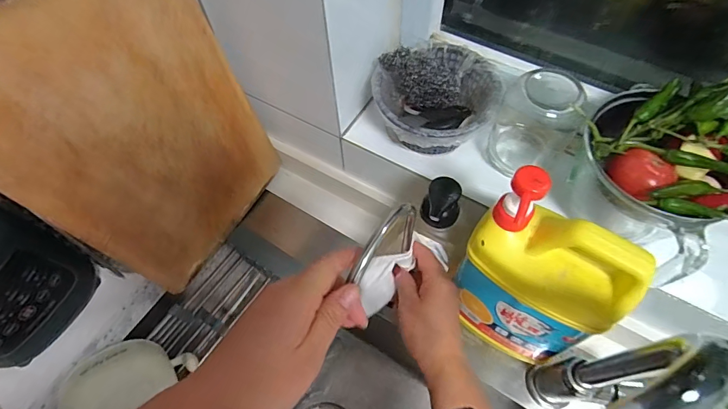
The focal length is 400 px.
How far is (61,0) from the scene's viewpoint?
0.32 meters

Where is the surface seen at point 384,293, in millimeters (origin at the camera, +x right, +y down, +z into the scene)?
(23, 98, 446)

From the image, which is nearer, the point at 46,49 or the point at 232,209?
the point at 46,49

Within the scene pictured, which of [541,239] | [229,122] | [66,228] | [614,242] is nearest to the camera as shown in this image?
[614,242]

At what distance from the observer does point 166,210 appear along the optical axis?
1.655 ft

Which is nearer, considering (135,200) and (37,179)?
(37,179)

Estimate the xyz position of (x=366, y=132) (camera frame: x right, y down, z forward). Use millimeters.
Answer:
(3, -98, 546)

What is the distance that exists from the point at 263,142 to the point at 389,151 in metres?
0.19

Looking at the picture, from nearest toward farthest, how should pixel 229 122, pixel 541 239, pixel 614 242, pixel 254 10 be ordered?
pixel 614 242, pixel 541 239, pixel 254 10, pixel 229 122

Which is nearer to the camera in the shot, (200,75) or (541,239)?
(541,239)

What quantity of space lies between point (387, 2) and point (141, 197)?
36.6cm

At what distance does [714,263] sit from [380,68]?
1.521 ft

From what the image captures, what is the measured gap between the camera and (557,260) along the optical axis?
356mm

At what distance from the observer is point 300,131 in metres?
0.58

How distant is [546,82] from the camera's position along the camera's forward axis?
1.357ft

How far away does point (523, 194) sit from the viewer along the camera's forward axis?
0.32 meters

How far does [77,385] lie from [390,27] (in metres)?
0.58

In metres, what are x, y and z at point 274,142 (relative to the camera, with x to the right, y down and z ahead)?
(-0.134, -0.092, 0.608)

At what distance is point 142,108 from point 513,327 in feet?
1.49

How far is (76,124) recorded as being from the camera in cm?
37.3

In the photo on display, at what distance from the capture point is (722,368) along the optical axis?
0.20 meters

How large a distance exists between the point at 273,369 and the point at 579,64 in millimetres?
549

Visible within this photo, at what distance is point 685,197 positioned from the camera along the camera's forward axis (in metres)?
0.36
